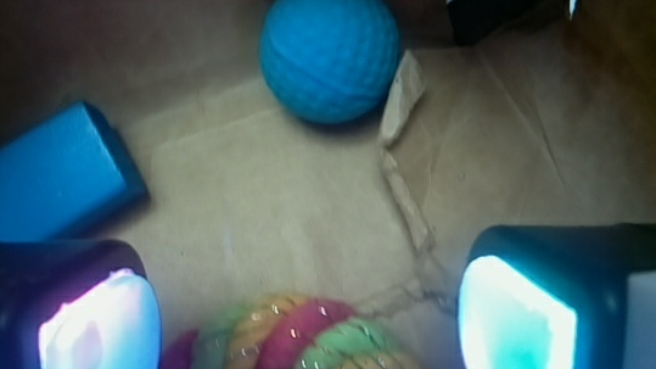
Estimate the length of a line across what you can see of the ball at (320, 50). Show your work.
Physical size ≈ 3.6 cm
Opposite edges: (261, 50), (399, 50)
Size in the image = 399 − 261 = 138 px
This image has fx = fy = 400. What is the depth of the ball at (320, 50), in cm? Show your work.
Depth = focal length × physical size ÷ size in the image = 400 × 3.6 ÷ 138 = 10.4 cm
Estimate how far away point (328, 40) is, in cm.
9.8
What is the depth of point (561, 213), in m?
0.11
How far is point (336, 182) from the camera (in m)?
0.12
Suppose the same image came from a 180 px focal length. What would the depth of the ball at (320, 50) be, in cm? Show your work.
Depth = focal length × physical size ÷ size in the image = 180 × 3.6 ÷ 138 = 4.7 cm
